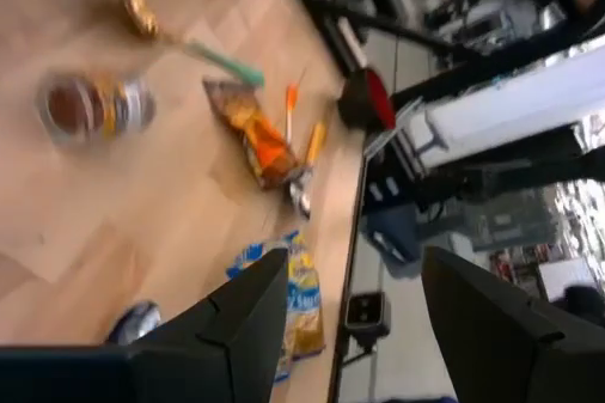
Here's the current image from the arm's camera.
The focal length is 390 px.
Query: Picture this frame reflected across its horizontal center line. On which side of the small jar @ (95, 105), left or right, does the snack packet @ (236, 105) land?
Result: Right
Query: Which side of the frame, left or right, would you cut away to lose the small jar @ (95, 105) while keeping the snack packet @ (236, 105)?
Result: Left
